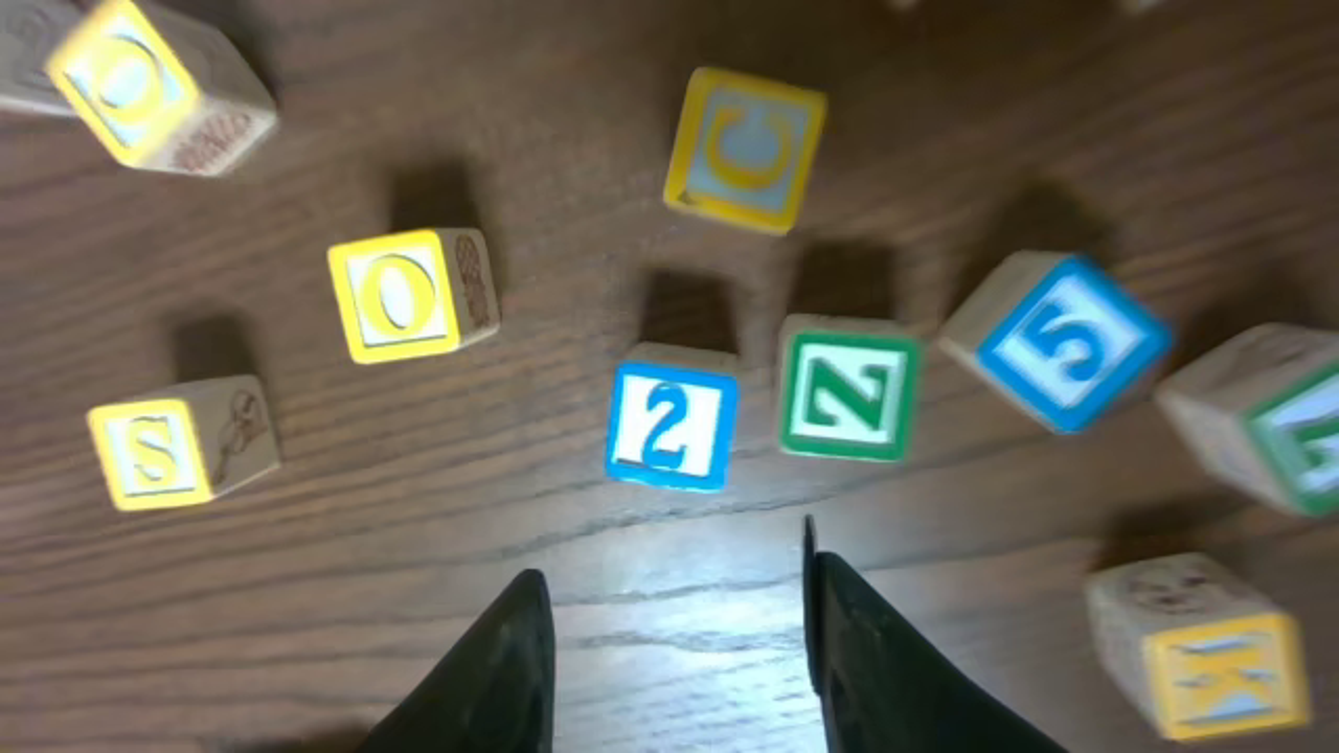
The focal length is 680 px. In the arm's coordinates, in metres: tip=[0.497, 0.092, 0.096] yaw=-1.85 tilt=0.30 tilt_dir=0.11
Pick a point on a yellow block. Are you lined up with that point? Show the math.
Yellow block: pixel (147, 440)
Spot straight below the gripper: (698, 473)
Gap right in the image: about -0.149 m
Gap up in the image: about 0.004 m
Image right, in the arm's axes = (cos(yaw), sin(yaw)) = (cos(-1.85), sin(-1.85)) = (-0.276, -0.961)
Image up, in the arm's axes = (-sin(yaw), cos(yaw)) = (0.961, -0.276)
Move = gap right * image right + gap up * image up = -0.149 * (-0.276, -0.961) + 0.004 * (0.961, -0.276) = (0.045, 0.142) m
Target = tip + move = (0.497, 0.092) + (0.045, 0.142) = (0.542, 0.234) m
Length of the move = sqrt(0.045^2 + 0.142^2) = 0.149 m
Lined up (within 0.02 m)? 0.149 >= 0.02, so no
